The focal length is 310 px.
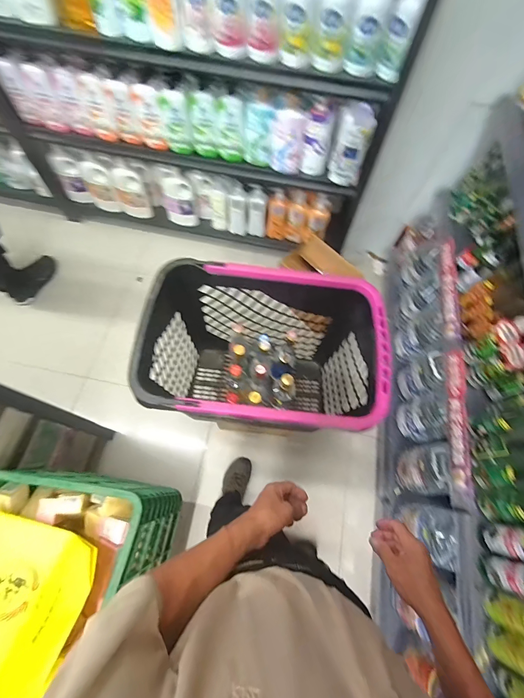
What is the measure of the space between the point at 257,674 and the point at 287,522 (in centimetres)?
25.9

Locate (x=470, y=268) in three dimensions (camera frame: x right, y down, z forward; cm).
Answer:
(68.3, -26.4, 102.1)

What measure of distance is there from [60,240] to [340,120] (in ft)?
5.12

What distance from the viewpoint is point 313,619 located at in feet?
0.97

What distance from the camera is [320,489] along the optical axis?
4.078 ft

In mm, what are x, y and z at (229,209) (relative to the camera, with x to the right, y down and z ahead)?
(-161, -683, 1525)

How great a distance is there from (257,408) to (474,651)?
0.74 metres

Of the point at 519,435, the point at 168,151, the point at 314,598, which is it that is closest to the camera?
the point at 314,598

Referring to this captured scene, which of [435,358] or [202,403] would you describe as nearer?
[202,403]

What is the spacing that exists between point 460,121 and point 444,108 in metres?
0.10

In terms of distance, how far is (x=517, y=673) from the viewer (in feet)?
1.97

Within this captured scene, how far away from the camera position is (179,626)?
0.33 metres

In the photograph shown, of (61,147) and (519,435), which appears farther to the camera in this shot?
(61,147)

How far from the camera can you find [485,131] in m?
1.03

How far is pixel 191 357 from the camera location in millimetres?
1058

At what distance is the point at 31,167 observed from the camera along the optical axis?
58.40 inches

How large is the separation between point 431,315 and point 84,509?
1.30 m

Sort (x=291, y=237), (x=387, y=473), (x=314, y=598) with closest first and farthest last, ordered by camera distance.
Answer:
(x=314, y=598) → (x=387, y=473) → (x=291, y=237)

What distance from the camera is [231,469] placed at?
4.073ft

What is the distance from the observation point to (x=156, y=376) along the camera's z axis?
771 mm

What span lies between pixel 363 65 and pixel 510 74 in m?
0.45

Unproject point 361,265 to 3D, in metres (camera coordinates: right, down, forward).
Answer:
(0.586, -0.489, 1.831)

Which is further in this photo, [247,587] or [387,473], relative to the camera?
[387,473]
